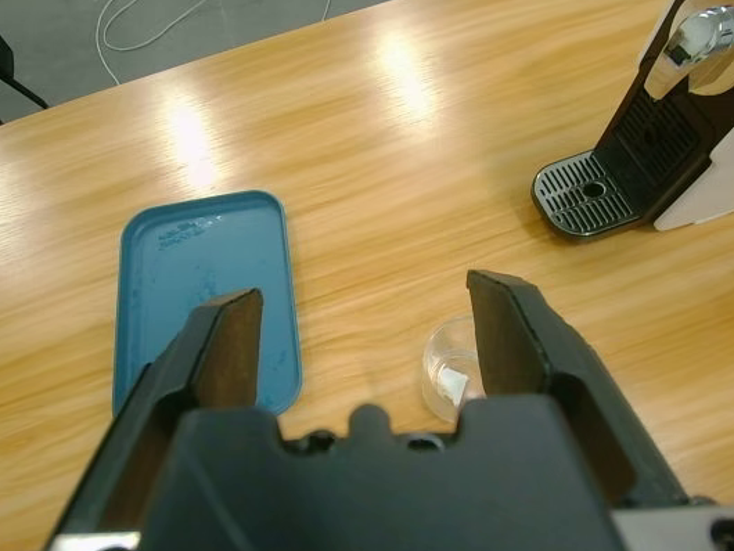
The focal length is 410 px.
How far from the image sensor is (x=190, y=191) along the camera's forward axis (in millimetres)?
461

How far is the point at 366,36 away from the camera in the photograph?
54.4 cm

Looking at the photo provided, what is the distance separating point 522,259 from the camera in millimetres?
398

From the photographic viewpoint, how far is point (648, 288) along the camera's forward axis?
1.233 feet

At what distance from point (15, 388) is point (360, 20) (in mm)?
568

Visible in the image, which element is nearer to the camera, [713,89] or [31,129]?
[713,89]

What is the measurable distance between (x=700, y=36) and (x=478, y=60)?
0.940 feet

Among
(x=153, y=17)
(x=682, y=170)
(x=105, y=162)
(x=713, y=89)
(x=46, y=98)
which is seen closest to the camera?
(x=713, y=89)

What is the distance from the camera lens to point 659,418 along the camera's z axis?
0.33 metres

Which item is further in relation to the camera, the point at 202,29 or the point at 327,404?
the point at 202,29

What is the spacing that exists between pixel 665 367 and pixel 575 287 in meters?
0.10

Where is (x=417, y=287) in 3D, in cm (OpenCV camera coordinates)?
(4.8, 1.2, 39.3)

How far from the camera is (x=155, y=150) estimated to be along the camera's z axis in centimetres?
49.1

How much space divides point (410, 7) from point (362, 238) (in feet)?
1.11

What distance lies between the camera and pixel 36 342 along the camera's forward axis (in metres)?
0.40

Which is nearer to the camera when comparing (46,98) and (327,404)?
(327,404)

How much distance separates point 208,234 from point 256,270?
70 millimetres

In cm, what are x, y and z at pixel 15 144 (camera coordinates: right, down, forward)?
(-43.1, -16.0, 51.4)

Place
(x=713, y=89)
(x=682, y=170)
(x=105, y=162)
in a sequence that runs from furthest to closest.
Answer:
(x=105, y=162), (x=682, y=170), (x=713, y=89)

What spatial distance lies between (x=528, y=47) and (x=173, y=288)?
486 mm

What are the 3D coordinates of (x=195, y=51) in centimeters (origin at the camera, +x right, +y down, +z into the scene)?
(-66.5, -86.2, 169.0)

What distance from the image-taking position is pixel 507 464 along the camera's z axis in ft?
0.16

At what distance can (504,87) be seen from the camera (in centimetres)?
49.2
